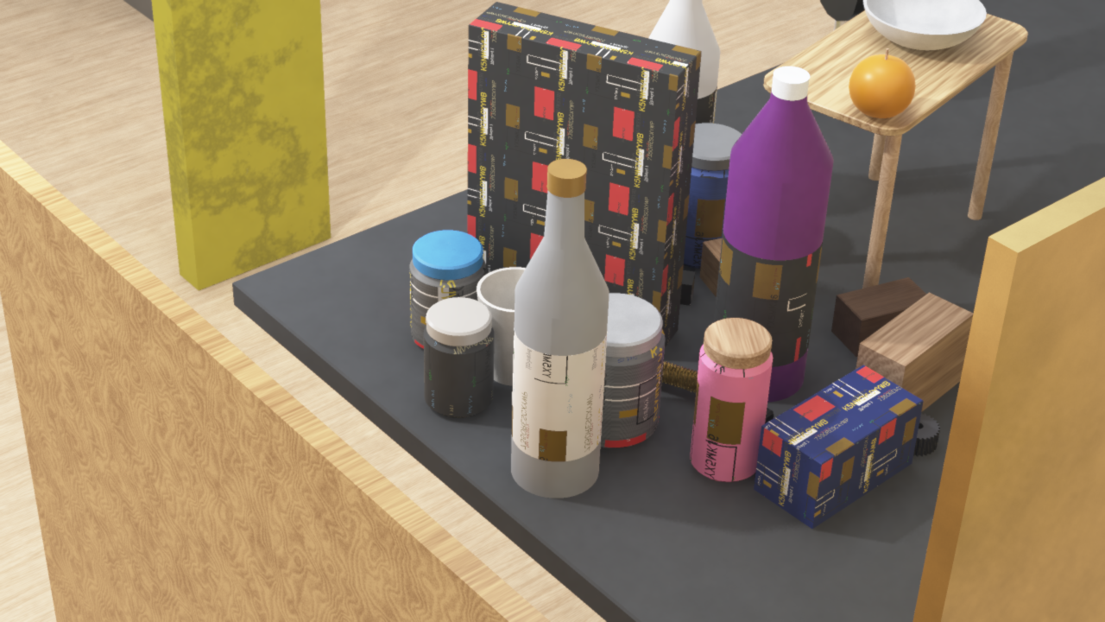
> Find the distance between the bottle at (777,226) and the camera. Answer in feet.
Around 5.2 feet.
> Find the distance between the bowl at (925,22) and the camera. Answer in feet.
Around 6.1 feet.
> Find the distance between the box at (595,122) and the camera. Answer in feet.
Around 5.3 feet.
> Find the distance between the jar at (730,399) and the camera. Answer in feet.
Around 5.0 feet.
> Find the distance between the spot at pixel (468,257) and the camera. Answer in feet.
Around 5.5 feet.
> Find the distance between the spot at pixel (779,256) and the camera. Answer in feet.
Around 5.2 feet.
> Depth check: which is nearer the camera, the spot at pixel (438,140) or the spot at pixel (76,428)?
The spot at pixel (76,428).
